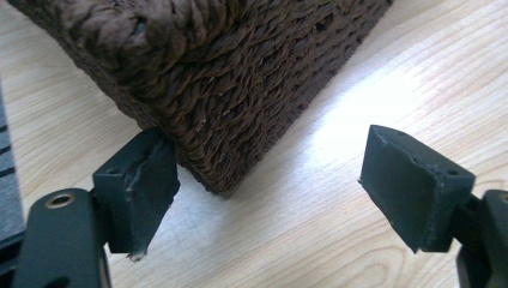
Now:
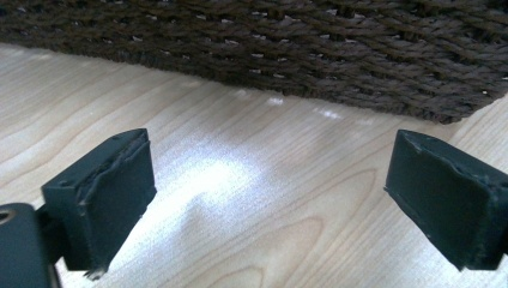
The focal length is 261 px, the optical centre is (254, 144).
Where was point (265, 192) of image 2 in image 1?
hidden
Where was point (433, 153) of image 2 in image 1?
on the gripper
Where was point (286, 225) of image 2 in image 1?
hidden
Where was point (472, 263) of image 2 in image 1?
on the gripper
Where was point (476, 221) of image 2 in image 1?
on the gripper
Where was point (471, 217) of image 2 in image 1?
on the gripper
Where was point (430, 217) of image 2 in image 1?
on the gripper
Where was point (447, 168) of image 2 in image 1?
on the gripper
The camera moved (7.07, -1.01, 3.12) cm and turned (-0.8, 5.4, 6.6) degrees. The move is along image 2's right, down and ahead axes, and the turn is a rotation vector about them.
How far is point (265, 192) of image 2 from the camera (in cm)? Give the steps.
In image 1: hidden, so can't triangulate
Estimated depth ≈ 13.3 cm
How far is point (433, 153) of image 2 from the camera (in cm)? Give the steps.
In image 1: it moves with the camera, so can't triangulate
Estimated depth ≈ 7.1 cm
